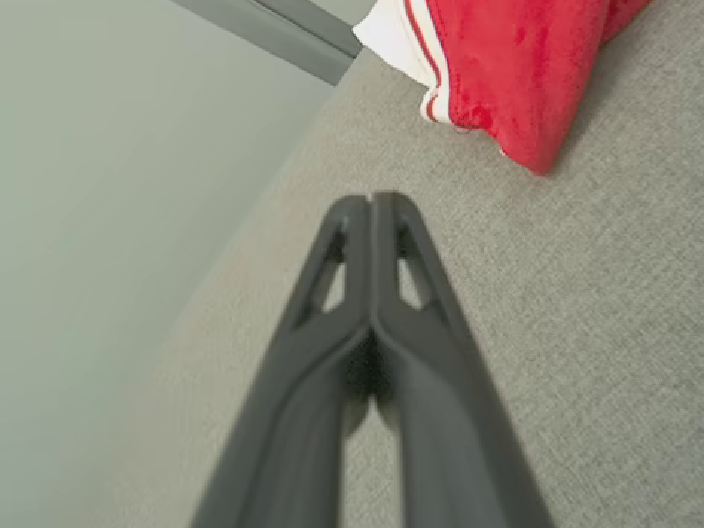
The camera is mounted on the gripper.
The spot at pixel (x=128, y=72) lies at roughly 74.0 cm from the camera.
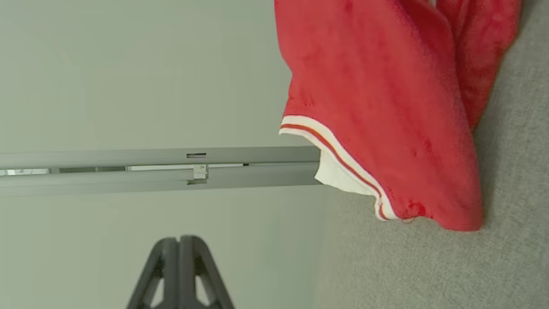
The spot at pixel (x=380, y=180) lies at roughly 24.5 cm from the camera.
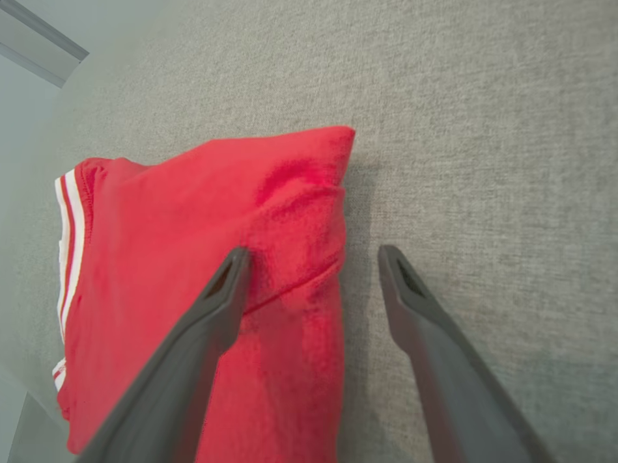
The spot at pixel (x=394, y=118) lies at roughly 13.3 cm from the camera.
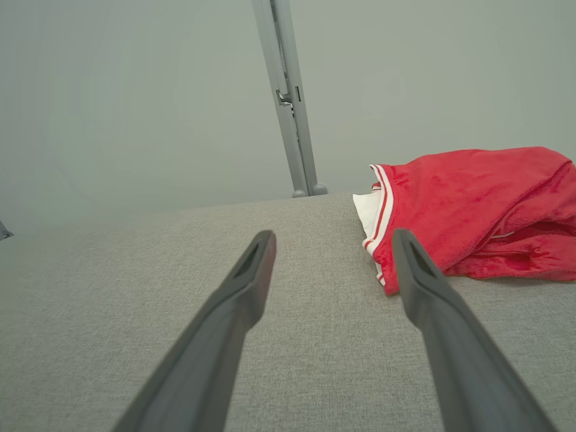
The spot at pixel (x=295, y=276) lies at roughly 30.0 cm from the camera.
